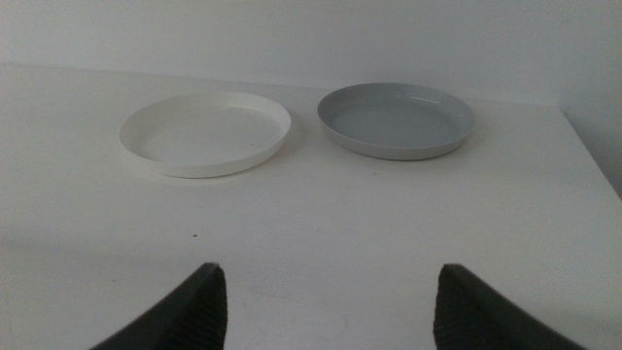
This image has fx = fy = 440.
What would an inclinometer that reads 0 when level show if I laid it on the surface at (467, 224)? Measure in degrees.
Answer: 0
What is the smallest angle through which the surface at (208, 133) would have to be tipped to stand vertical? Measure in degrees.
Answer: 89
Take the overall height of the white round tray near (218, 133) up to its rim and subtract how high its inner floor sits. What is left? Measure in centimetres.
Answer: 1.4
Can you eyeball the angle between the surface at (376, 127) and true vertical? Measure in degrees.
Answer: 90
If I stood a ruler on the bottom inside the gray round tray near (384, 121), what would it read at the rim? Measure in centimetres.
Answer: 1.7
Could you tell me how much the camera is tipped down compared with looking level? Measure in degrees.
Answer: 33
